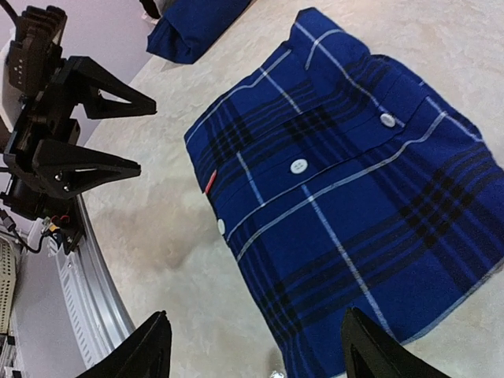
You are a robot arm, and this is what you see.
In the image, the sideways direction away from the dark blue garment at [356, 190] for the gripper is left.
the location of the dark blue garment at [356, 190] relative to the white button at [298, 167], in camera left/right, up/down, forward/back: 35mm right, 17mm down and 25mm back
